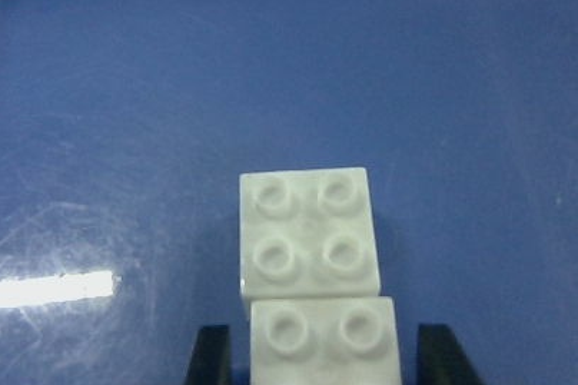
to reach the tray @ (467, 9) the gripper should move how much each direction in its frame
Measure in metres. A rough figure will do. Right: 0.05m, up: 0.09m, forward: 0.07m
